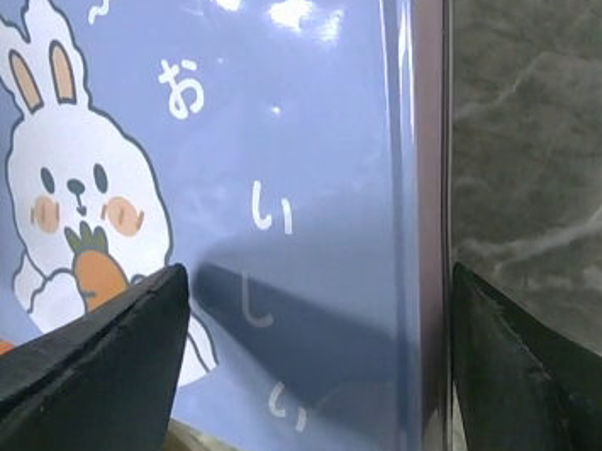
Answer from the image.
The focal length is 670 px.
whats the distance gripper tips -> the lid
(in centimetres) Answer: 5.8 centimeters.
